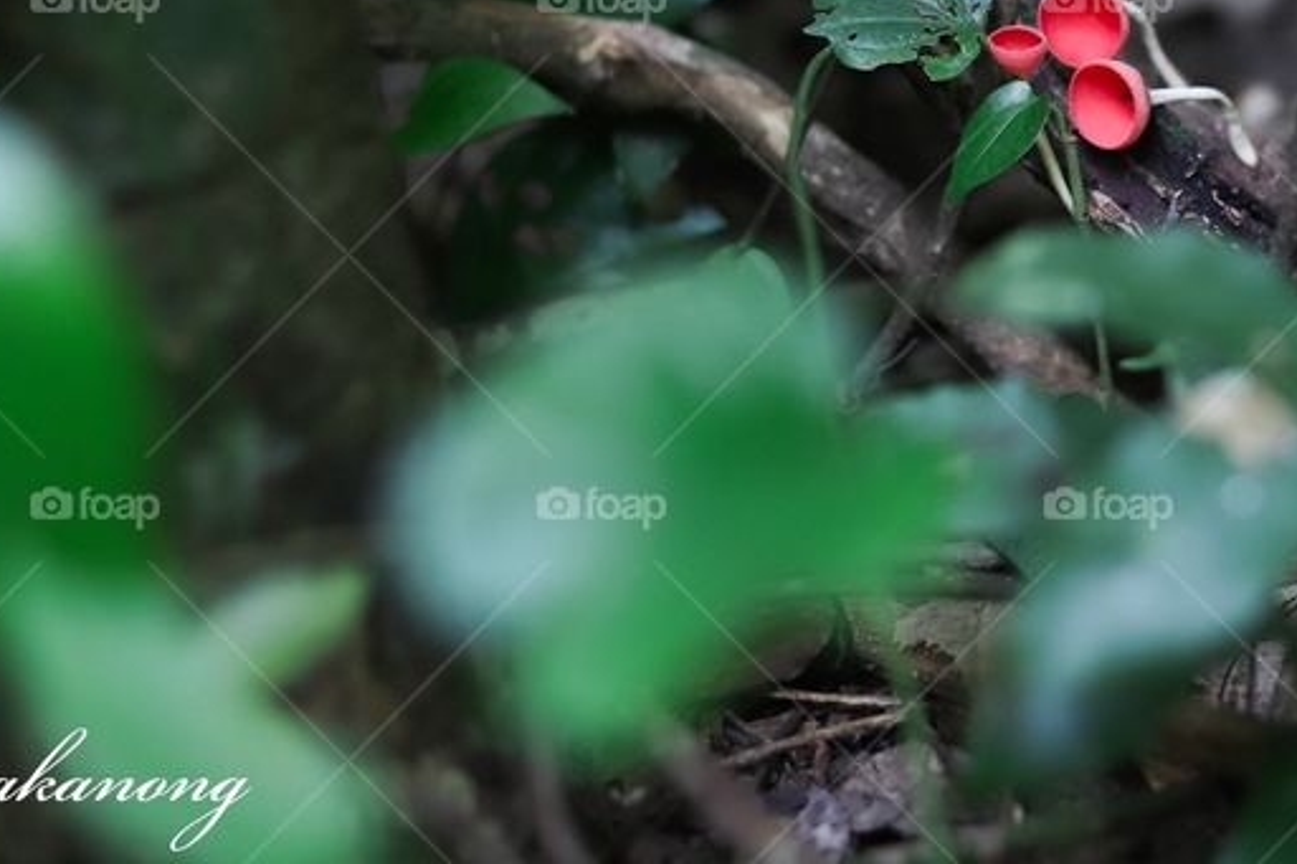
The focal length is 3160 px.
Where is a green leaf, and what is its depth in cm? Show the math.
Position in the image: (657, 500)
Edges: (414, 601), (870, 414)
Size in pixels = sqrt((870 - 414)^2 + (601 - 414)^2) = 493 px
Actual size ≈ 8.0 cm
Depth = focal length * actual size / size in pixels = 3160 * 8.0 / 493 = 51.3 cm
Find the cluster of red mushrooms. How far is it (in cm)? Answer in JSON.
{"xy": [1055, 26], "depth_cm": 74.1}
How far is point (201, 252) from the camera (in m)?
0.582
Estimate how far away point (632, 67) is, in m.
0.793
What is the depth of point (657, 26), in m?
0.810
